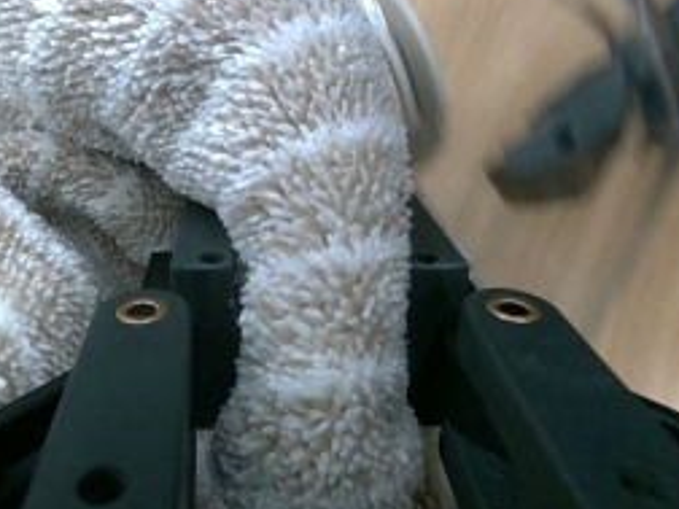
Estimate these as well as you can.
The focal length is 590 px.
Operator: How far apart, point to point, are the striped towel at <127, 117> and point <437, 235>?
Robot: Approximately 5.2 cm.
Operator: Give an estimate of the distance between point <238, 456> and point <532, 208>.
Robot: It's about 16.5 cm.
Operator: Quick one: depth of the striped towel at <127, 117>?
Robot: The striped towel at <127, 117> sits about 8.6 cm away.
